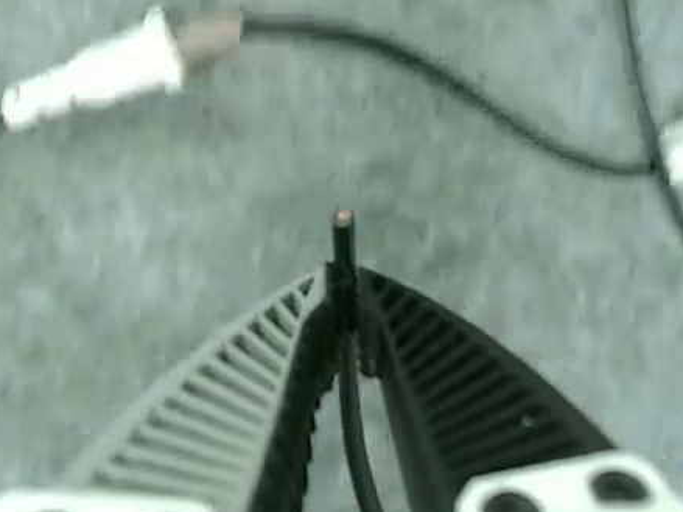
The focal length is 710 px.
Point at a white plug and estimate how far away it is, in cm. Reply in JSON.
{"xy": [136, 63], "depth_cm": 13.9}
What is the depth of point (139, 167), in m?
0.14
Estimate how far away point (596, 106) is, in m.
0.18
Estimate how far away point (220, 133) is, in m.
0.15
